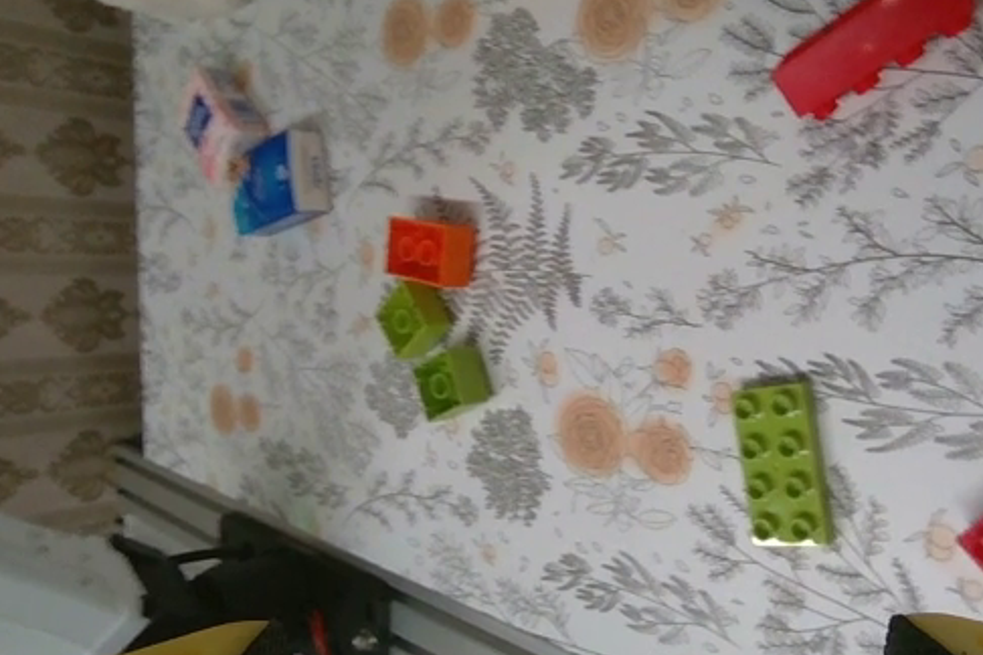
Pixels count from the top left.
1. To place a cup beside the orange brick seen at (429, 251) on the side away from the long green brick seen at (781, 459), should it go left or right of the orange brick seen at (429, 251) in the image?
left
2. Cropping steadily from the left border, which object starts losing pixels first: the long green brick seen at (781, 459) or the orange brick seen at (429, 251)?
the orange brick
